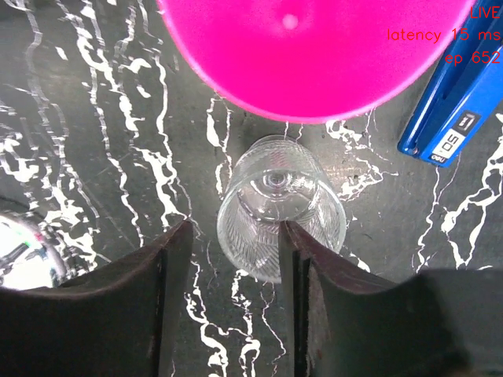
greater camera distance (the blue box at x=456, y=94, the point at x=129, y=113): point at x=129, y=113
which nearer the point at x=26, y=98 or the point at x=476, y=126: point at x=476, y=126
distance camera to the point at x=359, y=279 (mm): 76
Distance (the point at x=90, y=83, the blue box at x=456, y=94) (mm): 273
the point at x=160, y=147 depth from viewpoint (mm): 266
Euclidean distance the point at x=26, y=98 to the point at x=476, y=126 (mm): 346
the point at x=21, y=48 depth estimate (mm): 242
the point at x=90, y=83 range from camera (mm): 249
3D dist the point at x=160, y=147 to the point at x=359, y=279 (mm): 225
